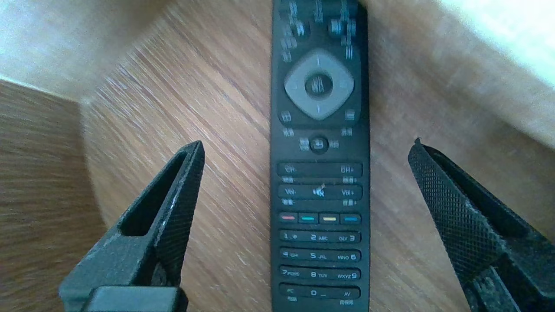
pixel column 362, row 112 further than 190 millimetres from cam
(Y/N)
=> N
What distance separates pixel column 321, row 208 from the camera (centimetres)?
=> 14.1 centimetres.
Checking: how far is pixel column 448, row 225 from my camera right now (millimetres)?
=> It's roughly 88 millimetres from the lens.
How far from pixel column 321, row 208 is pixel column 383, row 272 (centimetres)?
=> 5.4 centimetres
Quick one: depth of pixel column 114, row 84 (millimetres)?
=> It's 179 millimetres away.
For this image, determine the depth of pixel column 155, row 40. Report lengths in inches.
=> Around 6.9 inches.
